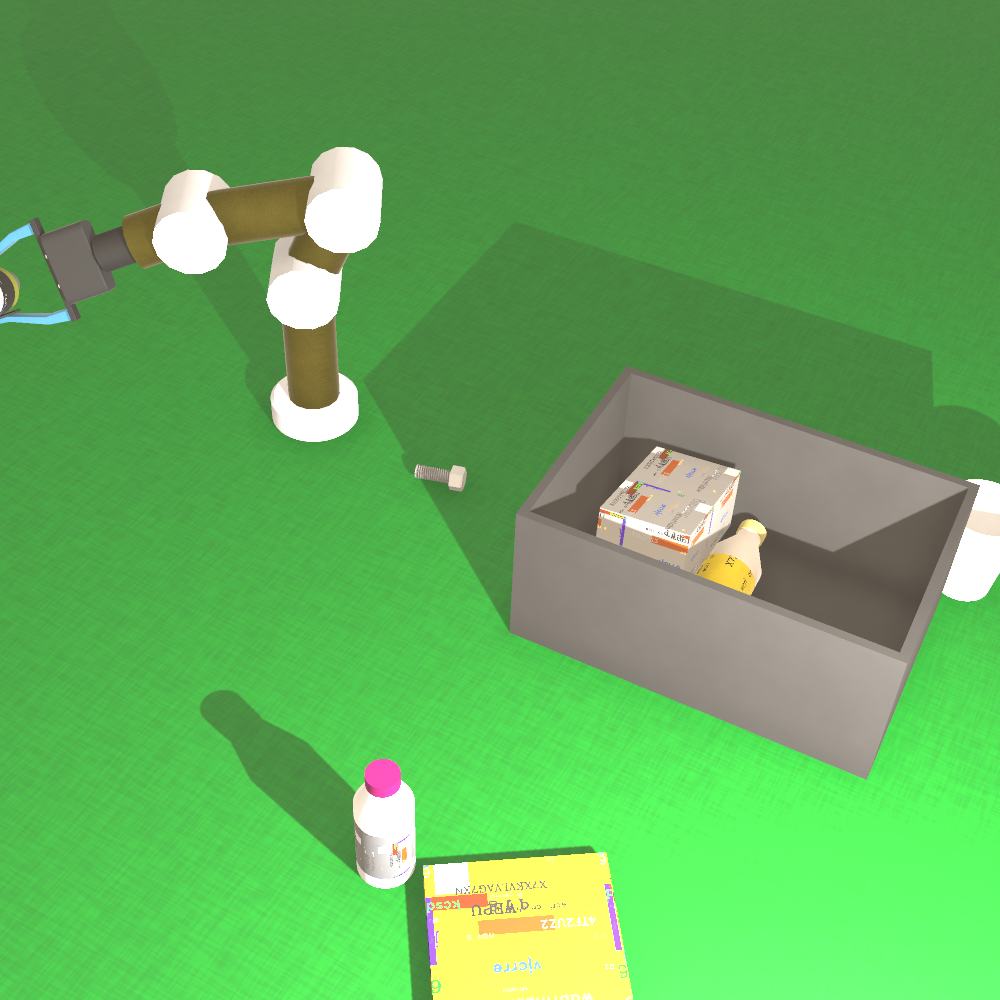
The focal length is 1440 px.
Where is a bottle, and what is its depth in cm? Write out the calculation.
Position in the image: (384, 826)
Opposite edges: (354, 824), (414, 823)
Size in the image = sqrt((414 - 354)^2 + (824 - 823)^2) = 60 px
Real size ≈ 5.0 cm
Distance from the camera = focal length * real size / size in the image = 1440 * 5.0 / 60 = 120.0 cm
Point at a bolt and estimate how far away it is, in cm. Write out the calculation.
Position in the image: (444, 476)
Opposite edges: (415, 471), (465, 479)
Size in the image = sqrt((465 - 415)^2 + (479 - 471)^2) = 51 px
Real size ≈ 6.0 cm
Distance from the camera = focal length * real size / size in the image = 1440 * 6.0 / 51 = 169.4 cm
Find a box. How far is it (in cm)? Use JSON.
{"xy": [671, 508], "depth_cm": 143.0}
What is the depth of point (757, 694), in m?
1.360
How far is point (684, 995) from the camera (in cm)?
119.7
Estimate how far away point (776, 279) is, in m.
1.958
